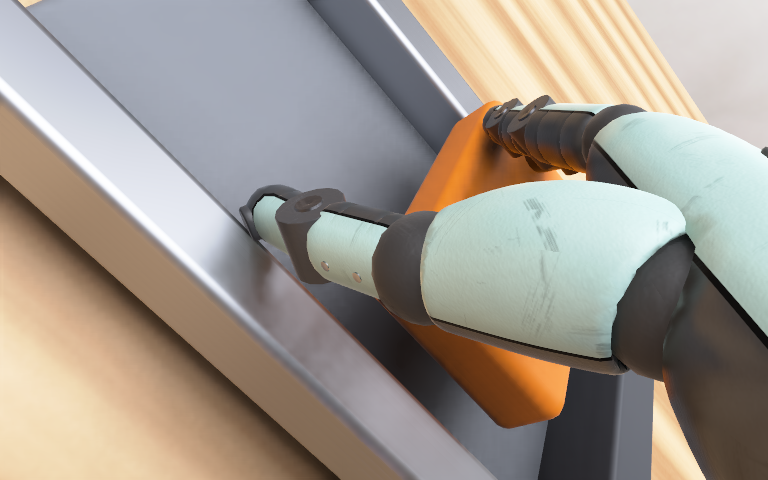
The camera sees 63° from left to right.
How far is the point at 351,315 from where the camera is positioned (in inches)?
6.96

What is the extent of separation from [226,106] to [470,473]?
11.8cm

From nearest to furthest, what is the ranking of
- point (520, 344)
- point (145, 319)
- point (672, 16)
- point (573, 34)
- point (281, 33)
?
point (520, 344), point (145, 319), point (281, 33), point (573, 34), point (672, 16)

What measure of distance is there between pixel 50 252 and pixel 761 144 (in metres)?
2.172

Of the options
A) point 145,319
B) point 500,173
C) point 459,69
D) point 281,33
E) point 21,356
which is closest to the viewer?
point 21,356

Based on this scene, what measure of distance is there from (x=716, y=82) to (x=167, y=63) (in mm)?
2015

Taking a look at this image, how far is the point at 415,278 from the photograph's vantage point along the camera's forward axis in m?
0.095

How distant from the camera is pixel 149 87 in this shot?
159mm

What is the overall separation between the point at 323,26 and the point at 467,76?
104 millimetres

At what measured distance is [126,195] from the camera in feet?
0.392

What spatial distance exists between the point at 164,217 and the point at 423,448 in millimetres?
80

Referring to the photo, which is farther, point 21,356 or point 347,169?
point 347,169

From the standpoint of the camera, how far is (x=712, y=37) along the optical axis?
5.810ft

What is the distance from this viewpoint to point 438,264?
0.091m

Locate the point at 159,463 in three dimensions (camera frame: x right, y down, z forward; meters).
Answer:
(-0.048, 0.048, 0.132)

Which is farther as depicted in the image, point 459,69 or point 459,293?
point 459,69

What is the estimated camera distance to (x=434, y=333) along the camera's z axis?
154 mm

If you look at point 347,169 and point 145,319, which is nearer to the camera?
point 145,319

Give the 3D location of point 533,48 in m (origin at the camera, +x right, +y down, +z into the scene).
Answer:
(0.092, -0.118, 0.383)

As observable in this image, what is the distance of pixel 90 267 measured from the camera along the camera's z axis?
0.138 meters

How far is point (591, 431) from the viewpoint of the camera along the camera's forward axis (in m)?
0.207

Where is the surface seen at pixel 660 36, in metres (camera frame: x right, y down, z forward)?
(0.806, -0.594, 1.816)
